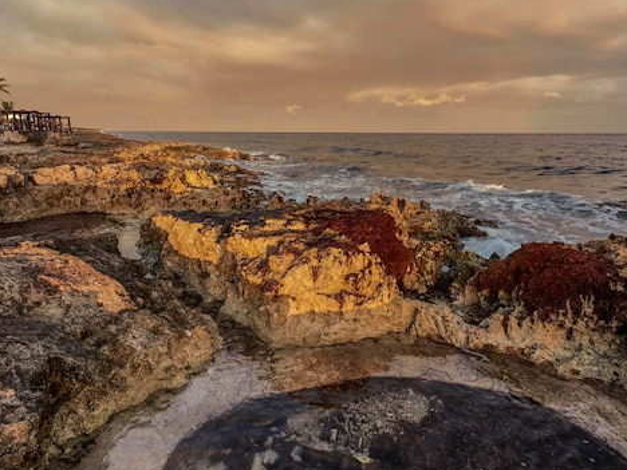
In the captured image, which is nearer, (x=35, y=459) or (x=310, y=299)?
(x=35, y=459)

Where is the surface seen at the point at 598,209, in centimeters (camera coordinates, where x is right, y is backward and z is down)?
(1883, -2726, -174)

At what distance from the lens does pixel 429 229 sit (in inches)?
625

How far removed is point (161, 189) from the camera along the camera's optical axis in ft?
68.0

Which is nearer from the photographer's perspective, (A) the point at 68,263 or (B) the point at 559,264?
(A) the point at 68,263

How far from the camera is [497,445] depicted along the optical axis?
19.5 ft

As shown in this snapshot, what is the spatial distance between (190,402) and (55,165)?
66.5ft

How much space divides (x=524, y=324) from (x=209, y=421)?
21.7 feet

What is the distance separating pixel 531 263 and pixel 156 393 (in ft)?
28.4

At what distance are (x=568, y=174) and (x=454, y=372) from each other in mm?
50662

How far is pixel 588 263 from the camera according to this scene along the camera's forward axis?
9544 millimetres

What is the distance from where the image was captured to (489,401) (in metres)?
6.93

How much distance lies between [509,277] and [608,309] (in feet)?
6.20

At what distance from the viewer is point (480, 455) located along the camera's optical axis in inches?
226

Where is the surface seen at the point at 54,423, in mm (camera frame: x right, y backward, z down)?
(-3682, -5384, 2676)

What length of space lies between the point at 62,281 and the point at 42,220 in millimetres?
13409

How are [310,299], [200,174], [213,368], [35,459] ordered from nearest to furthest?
1. [35,459]
2. [213,368]
3. [310,299]
4. [200,174]

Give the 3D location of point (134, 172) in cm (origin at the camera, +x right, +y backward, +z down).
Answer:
(-1035, -2171, -364)

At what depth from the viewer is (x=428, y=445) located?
5.85 meters

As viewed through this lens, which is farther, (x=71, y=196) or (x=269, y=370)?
(x=71, y=196)

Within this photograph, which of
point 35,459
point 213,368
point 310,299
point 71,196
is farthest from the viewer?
point 71,196

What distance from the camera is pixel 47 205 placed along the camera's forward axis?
18.5 m

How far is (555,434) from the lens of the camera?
6.24 meters
